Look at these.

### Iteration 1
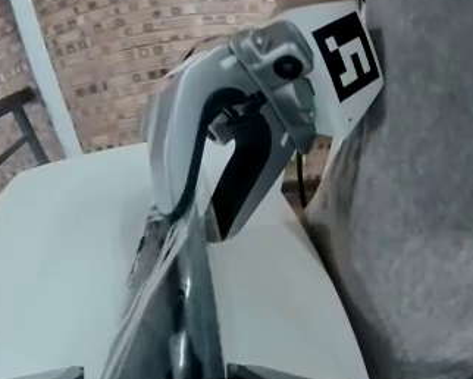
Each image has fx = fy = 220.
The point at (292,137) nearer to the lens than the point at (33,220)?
yes
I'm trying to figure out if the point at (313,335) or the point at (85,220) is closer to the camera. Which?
Comparing how far the point at (313,335) and the point at (85,220) are from the camera, the nearer is the point at (313,335).
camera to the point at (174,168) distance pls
Seen from the camera, the point at (174,168) lies at a depth of 12.1 cm.
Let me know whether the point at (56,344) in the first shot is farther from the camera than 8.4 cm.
yes

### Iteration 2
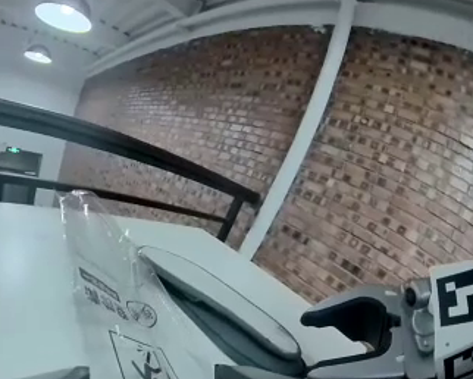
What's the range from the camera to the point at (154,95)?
The distance between the lens and the point at (154,95) is 261.4 cm.
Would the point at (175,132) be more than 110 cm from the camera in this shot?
yes
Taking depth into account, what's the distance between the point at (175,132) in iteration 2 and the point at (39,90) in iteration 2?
Straight-line distance, the point at (175,132) in iteration 2 to the point at (39,90) in iteration 2: 408.0 cm.
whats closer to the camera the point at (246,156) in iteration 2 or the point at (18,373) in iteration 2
In the depth comparison of the point at (246,156) in iteration 2 and the point at (18,373) in iteration 2, the closer one is the point at (18,373) in iteration 2.
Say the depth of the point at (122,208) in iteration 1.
Along the camera's viewing axis, the point at (122,208) in iteration 1 is 30.4 cm out.
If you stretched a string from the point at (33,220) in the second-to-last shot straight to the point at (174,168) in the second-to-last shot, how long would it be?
The estimated distance from the point at (174,168) in the second-to-last shot to the point at (33,220) in the second-to-last shot is 34.2 cm.
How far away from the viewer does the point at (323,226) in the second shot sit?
The point at (323,226) in the second shot lies at roughly 134.8 cm from the camera.
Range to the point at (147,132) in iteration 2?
The depth of the point at (147,132) in iteration 2 is 251.7 cm.
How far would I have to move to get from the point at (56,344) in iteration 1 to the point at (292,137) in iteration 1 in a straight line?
The distance from the point at (56,344) in iteration 1 to the point at (292,137) in iteration 1 is 28.0 cm.
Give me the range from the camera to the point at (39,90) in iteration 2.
The point at (39,90) in iteration 2 is at a depth of 359.7 cm.
